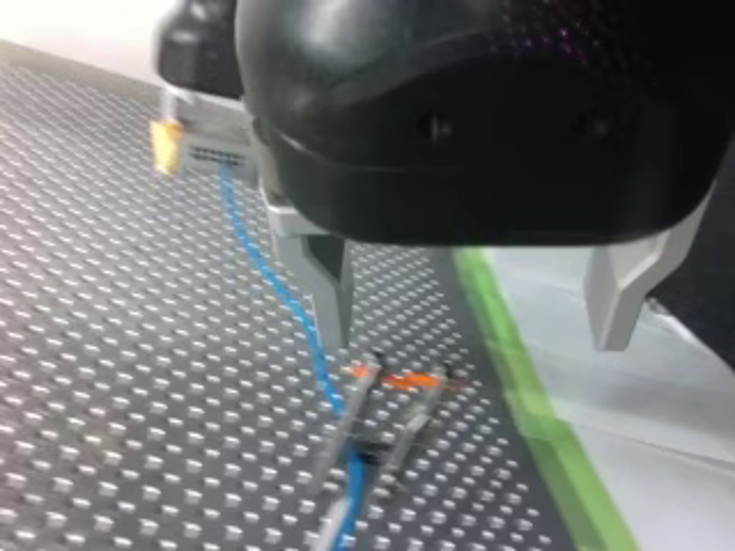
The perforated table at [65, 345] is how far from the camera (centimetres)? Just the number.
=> 41.8
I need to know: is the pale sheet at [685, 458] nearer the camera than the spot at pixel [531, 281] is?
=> yep
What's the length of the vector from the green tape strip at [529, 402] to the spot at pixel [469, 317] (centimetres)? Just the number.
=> 10.8
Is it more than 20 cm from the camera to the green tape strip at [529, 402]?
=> yep
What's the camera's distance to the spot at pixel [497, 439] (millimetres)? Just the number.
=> 483
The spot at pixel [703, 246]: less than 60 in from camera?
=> yep
